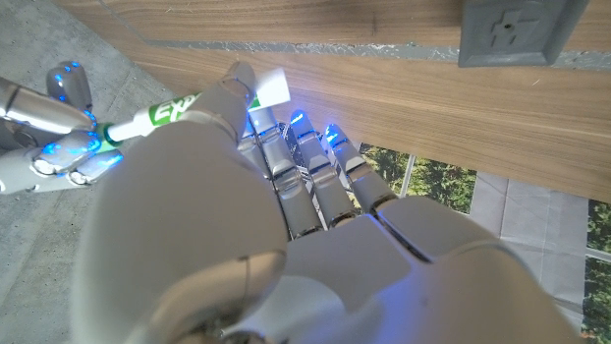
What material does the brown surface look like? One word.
Wood
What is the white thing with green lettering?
A marker or glue-like tube
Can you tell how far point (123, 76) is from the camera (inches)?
27.0 in.
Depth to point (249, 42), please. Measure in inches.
13.9 in.
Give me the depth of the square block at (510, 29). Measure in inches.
5.5 in.
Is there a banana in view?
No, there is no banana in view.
